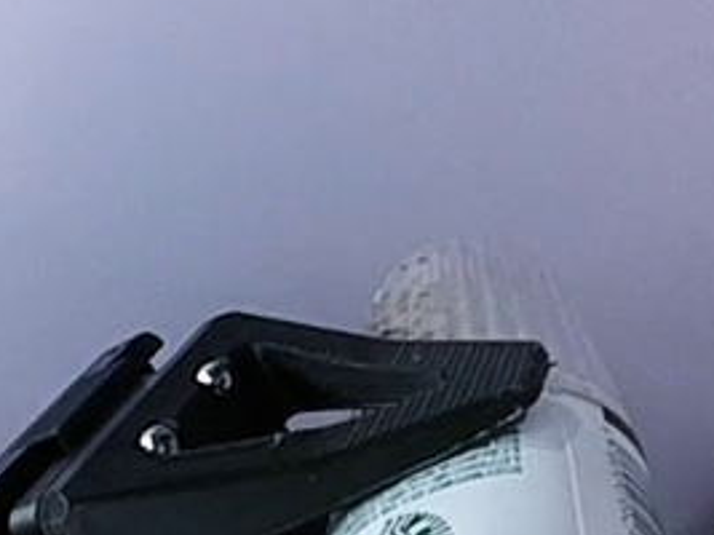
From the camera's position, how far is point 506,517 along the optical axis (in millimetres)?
110

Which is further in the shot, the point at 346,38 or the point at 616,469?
the point at 346,38

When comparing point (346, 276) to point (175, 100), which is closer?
point (175, 100)

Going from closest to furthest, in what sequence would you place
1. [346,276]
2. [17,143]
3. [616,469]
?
[616,469] → [17,143] → [346,276]

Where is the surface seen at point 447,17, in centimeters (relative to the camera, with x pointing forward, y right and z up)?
(50.3, 5.1, 14.1)

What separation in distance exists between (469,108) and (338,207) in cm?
9.4

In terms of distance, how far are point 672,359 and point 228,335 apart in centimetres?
47.2

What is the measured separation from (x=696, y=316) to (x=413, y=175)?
0.715 feet

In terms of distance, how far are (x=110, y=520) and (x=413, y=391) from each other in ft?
0.17

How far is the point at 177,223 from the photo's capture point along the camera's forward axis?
495 mm

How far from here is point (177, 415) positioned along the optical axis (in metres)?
0.15

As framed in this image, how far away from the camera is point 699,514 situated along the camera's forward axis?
0.61m

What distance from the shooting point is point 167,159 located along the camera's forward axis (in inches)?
19.13

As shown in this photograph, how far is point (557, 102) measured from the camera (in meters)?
0.53

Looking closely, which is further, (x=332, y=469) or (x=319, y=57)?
(x=319, y=57)

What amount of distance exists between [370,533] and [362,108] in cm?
40.2

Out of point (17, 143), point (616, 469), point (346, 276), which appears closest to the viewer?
point (616, 469)

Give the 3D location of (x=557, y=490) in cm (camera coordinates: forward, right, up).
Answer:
(11.4, 2.6, -2.8)

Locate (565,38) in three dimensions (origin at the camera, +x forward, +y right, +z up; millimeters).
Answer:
(520, 121, 136)

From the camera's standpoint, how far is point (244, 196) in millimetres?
500

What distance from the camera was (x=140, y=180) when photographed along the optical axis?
1.593 feet

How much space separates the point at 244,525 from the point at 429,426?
3.2 centimetres

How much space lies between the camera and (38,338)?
19.32 inches
